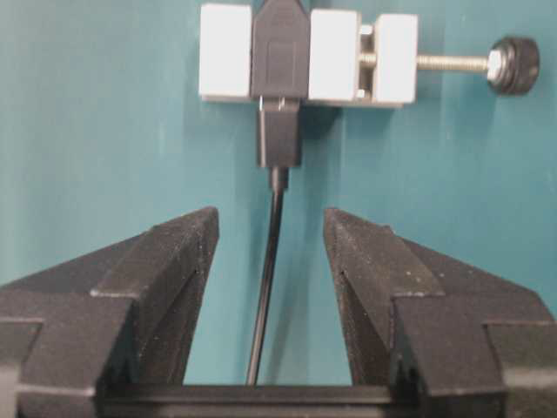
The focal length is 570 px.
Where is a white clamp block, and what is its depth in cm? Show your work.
Position in the image: (395, 70)
Opposite edges: (377, 58), (416, 60)
Apparent size = √((416 - 377)² + (60 - 58)²) = 39 px
True size ≈ 1.1 cm
Distance = focal length · true size / apparent size = 570 · 1.1 / 39 = 16.1 cm
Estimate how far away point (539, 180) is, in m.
0.191
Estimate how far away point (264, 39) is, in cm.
15.4
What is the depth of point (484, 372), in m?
0.068
